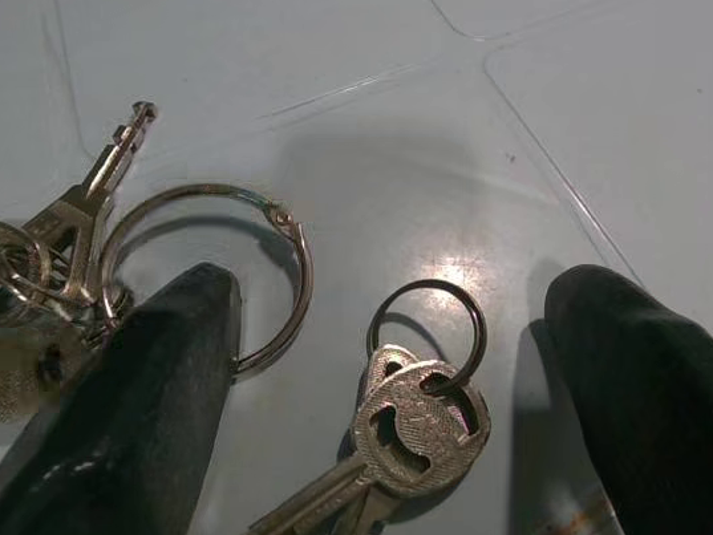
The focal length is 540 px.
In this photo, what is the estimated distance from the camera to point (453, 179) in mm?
126

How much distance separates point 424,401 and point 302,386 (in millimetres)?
22

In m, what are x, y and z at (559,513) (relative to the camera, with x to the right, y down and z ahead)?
(0.034, 0.041, 0.091)

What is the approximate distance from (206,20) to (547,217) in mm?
107

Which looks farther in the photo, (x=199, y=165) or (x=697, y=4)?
(x=697, y=4)

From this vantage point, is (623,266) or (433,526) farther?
(623,266)

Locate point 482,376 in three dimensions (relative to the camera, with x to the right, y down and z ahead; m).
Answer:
(0.024, 0.021, 0.101)

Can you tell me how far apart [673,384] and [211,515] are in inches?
2.77

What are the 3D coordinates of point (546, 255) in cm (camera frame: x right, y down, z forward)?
(4.1, -0.2, 11.7)

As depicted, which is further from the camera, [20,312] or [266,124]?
[266,124]

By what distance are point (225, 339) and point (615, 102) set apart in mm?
123

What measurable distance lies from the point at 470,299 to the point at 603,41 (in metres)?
0.10

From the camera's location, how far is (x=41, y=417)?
63 millimetres

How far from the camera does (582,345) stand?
0.09 metres

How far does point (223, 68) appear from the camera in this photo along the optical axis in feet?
0.46

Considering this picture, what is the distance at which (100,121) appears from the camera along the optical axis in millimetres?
125

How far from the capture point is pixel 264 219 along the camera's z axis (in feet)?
0.38

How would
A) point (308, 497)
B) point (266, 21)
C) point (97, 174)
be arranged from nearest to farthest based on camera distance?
point (308, 497)
point (97, 174)
point (266, 21)

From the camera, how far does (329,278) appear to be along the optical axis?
109 mm

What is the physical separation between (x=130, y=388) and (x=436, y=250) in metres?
0.07

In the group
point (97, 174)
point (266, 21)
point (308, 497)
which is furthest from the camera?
point (266, 21)

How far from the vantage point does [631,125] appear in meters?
0.14

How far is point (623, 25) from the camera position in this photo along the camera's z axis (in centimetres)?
16.6
